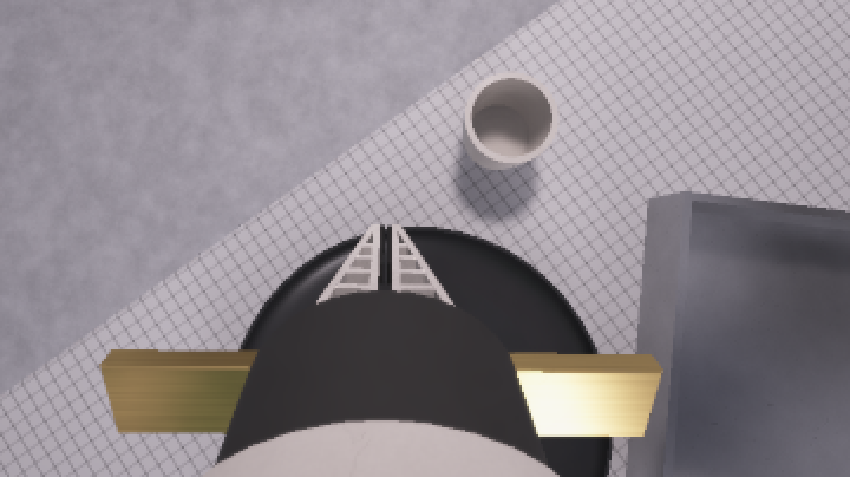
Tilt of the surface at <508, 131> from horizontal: 0 deg
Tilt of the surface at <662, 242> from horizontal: 90 deg
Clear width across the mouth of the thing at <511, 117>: 43 millimeters
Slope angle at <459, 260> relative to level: 26 deg
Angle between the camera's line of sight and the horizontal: 88 deg
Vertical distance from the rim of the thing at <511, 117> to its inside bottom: 39 millimeters
